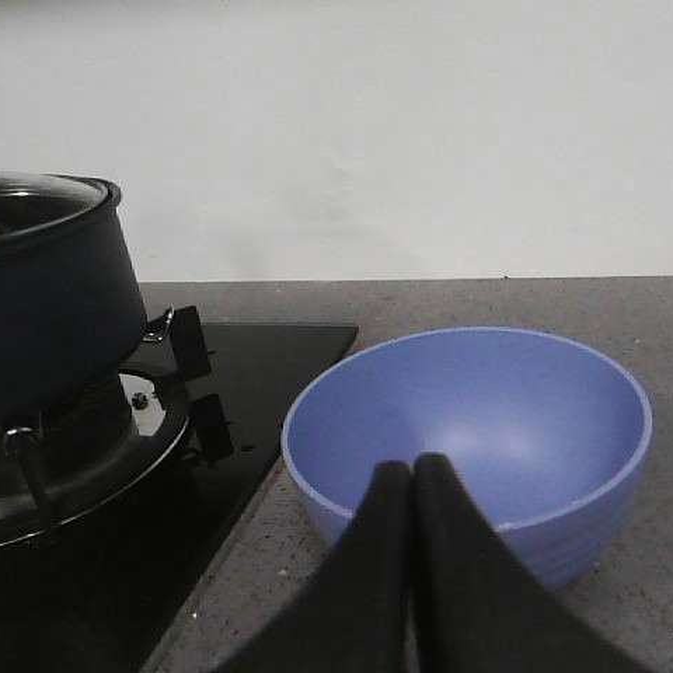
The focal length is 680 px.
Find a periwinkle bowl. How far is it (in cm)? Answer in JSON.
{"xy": [473, 435], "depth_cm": 34.5}
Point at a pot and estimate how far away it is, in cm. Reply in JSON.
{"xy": [38, 302], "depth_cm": 32.0}
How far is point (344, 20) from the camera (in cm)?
52.7
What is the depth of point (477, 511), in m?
0.09
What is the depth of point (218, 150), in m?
0.59
